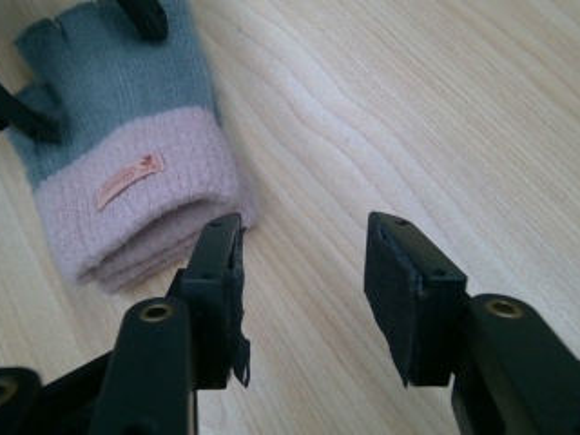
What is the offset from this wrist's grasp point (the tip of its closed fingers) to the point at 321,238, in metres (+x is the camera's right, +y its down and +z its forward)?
(0.011, 0.003, 0.069)

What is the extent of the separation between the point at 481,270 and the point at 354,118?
0.093 meters

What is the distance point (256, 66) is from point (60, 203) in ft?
0.396

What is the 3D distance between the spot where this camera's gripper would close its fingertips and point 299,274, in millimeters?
67

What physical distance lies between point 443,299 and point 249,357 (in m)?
0.112

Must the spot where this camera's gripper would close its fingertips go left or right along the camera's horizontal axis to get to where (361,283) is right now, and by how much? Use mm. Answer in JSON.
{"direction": "right", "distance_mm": 28}

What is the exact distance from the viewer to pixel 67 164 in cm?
17.3

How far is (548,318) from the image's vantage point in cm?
16.9

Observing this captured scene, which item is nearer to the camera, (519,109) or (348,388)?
(348,388)

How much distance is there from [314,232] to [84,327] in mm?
112

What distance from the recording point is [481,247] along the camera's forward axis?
0.587ft

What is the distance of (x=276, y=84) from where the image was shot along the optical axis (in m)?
0.208

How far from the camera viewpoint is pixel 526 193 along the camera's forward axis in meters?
0.186

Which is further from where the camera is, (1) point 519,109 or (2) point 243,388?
(1) point 519,109

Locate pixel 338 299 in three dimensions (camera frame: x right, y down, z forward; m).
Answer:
(0.021, 0.036, 0.173)

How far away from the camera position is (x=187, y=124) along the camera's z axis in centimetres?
16.9

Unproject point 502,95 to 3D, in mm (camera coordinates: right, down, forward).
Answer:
(107, -62, 202)

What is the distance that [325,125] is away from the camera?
0.654 ft

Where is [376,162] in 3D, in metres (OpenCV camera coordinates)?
(0.041, -0.027, 0.193)

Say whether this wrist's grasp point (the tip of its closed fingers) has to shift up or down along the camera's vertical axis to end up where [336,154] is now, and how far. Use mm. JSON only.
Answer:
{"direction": "up", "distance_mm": 37}

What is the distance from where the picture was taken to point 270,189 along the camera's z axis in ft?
0.622

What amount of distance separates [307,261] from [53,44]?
0.173m

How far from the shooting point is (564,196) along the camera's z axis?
18.5cm

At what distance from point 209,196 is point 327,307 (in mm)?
69
